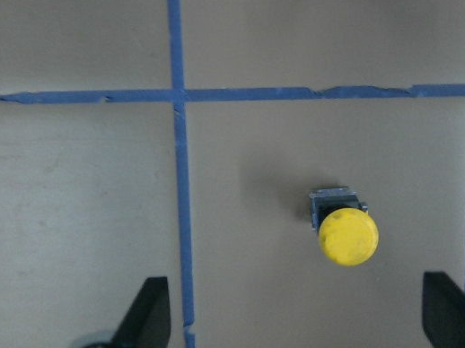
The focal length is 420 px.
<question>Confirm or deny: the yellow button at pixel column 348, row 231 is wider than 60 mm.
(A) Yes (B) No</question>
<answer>(B)</answer>
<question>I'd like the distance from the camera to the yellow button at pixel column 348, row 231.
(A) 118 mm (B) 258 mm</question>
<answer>(B)</answer>
